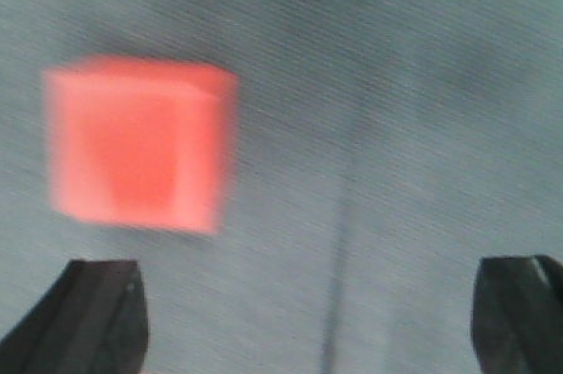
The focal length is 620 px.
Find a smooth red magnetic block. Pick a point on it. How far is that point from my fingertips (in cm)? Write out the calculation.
Where the fingertips would meet: pixel (301, 285), depth ~ 12.0 cm
Smooth red magnetic block: pixel (141, 128), depth ~ 14.2 cm
Ahead = object depth - fingertip depth = 14.2 - 12.0 = 2.2 cm
Right of the fingertips ~ -3.6 cm
Down from the fingertips ~ -3.0 cm
Total distance = sqrt(ahead**2 + right**2 + down**2) = sqrt(2.2**2 + (-3.6)**2 + (-3.0)**2) = 5.2 cm
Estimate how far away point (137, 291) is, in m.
0.114
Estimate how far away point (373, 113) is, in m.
0.173
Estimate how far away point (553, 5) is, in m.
0.164
